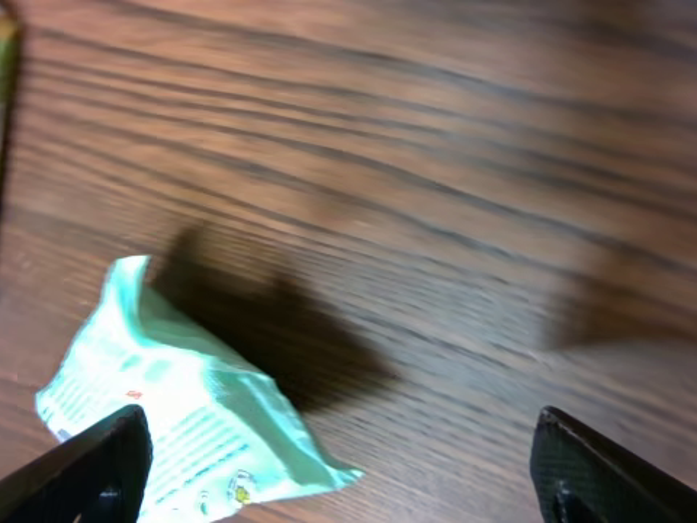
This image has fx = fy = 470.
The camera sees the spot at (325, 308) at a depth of 13 centimetres.
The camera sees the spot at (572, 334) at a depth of 11 centimetres.
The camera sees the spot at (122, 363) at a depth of 13 centimetres.
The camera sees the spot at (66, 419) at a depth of 15 centimetres.
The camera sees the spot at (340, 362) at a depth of 13 centimetres.
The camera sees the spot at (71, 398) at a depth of 15 centimetres.
